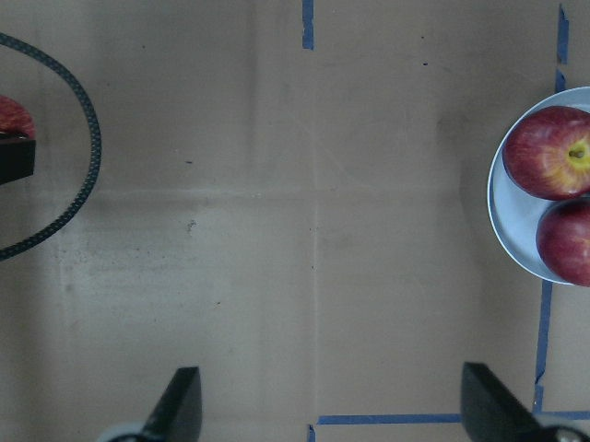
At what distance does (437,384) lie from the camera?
1.435 feet

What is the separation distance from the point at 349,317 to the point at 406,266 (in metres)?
0.075

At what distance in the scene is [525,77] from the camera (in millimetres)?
395

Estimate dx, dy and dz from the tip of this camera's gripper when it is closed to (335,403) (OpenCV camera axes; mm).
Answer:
(25, 132, 280)

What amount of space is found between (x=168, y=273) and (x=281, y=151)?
16.3 cm

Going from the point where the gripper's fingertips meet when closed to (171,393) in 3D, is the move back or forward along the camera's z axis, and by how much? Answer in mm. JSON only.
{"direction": "back", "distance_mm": 35}

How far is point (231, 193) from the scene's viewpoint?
0.409m

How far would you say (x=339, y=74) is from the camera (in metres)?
0.394

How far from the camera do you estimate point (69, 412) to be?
43.9 centimetres

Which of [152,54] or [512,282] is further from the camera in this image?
[512,282]

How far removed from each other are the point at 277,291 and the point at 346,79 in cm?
21.3

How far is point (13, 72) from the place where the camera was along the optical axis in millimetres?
392

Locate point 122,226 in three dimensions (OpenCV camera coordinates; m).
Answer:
(-0.173, 0.008, 0.413)

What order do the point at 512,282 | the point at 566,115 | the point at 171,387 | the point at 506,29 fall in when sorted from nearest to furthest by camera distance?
the point at 171,387, the point at 566,115, the point at 506,29, the point at 512,282

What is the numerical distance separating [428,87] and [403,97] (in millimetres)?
24

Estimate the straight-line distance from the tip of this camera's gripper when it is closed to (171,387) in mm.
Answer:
60

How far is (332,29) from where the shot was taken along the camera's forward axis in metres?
0.389

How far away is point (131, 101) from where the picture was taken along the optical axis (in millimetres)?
397

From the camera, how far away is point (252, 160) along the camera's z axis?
405 millimetres

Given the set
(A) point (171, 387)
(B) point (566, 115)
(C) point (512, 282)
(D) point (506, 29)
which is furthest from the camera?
(C) point (512, 282)

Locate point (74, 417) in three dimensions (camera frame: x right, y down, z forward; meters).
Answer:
(-0.235, 0.208, 0.440)

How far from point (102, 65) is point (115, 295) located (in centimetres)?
21.9

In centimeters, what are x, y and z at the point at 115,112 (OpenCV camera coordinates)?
(-17.3, -9.9, 39.8)

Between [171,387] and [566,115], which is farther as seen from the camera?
[566,115]

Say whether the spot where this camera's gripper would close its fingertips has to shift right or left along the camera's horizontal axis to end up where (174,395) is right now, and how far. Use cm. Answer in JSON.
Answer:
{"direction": "left", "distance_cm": 4.7}

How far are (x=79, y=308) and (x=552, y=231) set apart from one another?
0.453 metres

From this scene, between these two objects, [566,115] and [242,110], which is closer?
[566,115]
